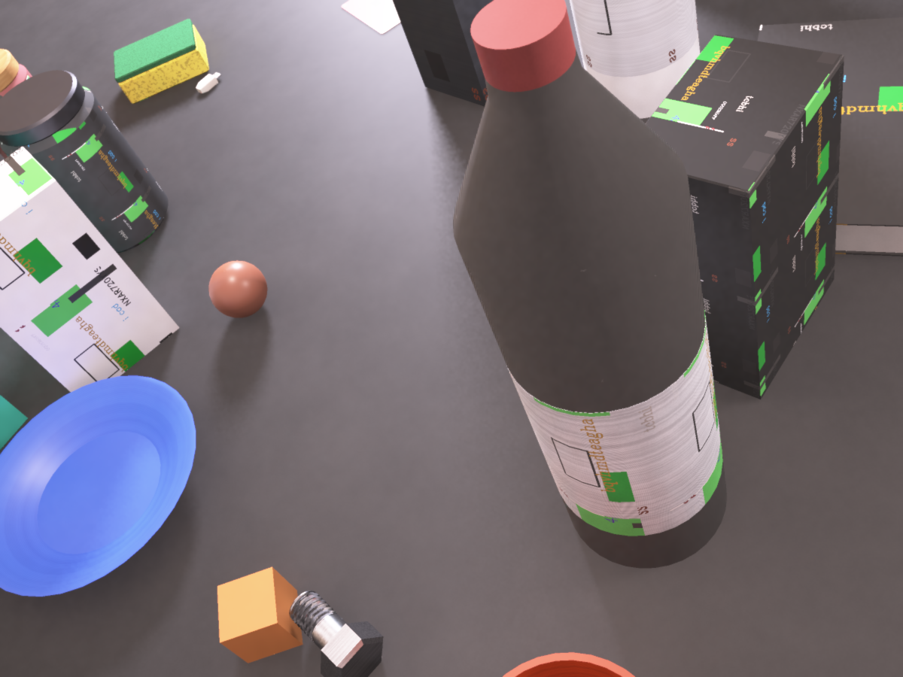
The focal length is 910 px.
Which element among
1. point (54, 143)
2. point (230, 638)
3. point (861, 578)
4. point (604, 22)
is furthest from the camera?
point (54, 143)

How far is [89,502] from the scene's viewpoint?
2.045ft

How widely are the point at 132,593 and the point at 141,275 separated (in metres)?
0.29

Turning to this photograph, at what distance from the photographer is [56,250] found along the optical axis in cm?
61.4

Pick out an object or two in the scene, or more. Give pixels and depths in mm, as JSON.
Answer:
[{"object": "plug", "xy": [208, 83], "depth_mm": 907}, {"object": "box", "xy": [68, 283], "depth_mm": 632}]

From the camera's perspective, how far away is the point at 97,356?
2.214 ft

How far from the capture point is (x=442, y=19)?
71.5 cm

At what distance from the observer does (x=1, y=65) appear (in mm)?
789

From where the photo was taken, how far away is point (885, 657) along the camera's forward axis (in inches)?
16.85

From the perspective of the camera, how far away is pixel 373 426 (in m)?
0.60

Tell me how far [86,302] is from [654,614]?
0.44 metres

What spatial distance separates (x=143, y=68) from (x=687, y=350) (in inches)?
28.87

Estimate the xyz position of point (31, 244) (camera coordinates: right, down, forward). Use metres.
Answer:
(-0.276, -0.062, 0.601)

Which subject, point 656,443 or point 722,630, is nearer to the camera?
point 656,443

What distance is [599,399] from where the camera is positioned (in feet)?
1.19

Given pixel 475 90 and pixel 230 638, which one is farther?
pixel 475 90

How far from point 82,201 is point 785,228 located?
54.6 cm

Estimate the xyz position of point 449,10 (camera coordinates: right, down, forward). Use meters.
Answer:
(-0.001, -0.251, 0.700)
